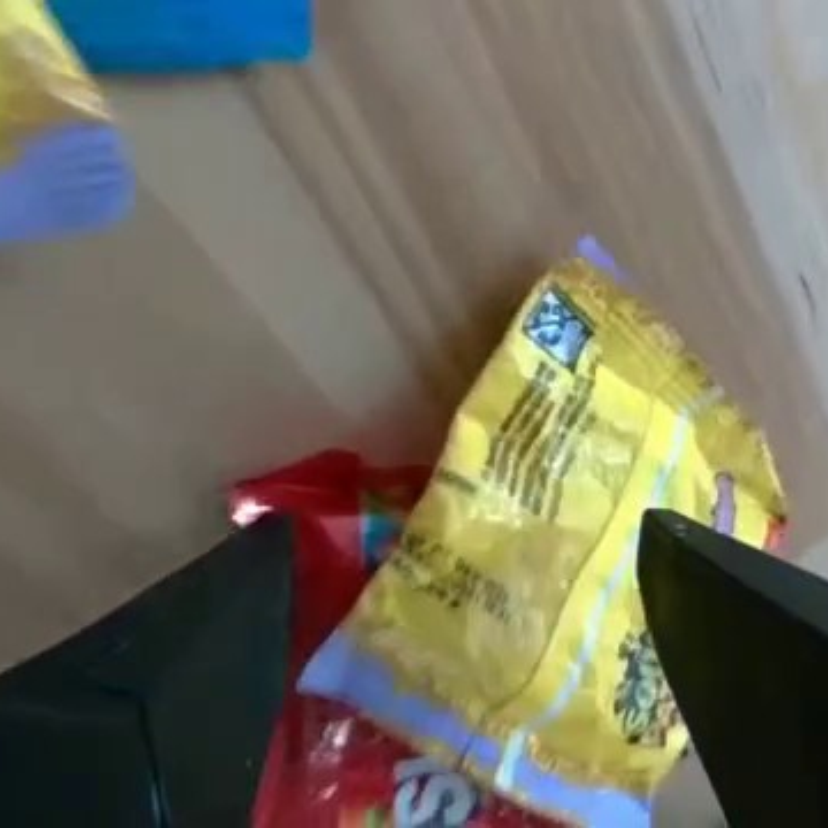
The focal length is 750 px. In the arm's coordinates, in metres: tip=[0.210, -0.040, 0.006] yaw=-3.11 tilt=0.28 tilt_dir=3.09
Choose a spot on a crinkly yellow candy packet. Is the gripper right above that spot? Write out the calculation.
Crinkly yellow candy packet: at (589, 541)
Spot straight below the gripper: (480, 541)
Gap right in the image ≈ 0.019 m
Gap up in the image ≈ -0.003 m
Image right, in the arm's axes = (cos(yaw), sin(yaw)) = (cos(-3.11), sin(-3.11)) = (-1.000, -0.032)
Image up, in the arm's axes = (-sin(yaw), cos(yaw)) = (0.032, -1.000)
Move = gap right * image right + gap up * image up = 0.019 * (-1.000, -0.032) + (-0.003) * (0.032, -1.000) = (-0.019, 0.002) m
Goal = tip + move = (0.210, -0.040) + (-0.019, 0.002) = (0.191, -0.038) m
Length of the move = sqrt((-0.019)^2 + 0.002^2) = 0.019 m
Lined up (within 0.02 m)? 0.019 < 0.02, so yes
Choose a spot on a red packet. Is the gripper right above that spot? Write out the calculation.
Red packet: at (327, 760)
Spot straight below the gripper: (480, 541)
Gap right in the image ≈ -0.023 m
Gap up in the image ≈ -0.035 m
Image right, in the arm's axes = (cos(yaw), sin(yaw)) = (cos(-3.11), sin(-3.11)) = (-1.000, -0.032)
Image up, in the arm's axes = (-sin(yaw), cos(yaw)) = (0.032, -1.000)
Move = gap right * image right + gap up * image up = -0.023 * (-1.000, -0.032) + (-0.035) * (0.032, -1.000) = (0.022, 0.036) m
Goal = tip + move = (0.210, -0.040) + (0.022, 0.036) = (0.232, -0.004) m
Length of the move = sqrt(0.022^2 + 0.036^2) = 0.042 m
Lined up (within 0.02 m)? 0.042 >= 0.02, so no
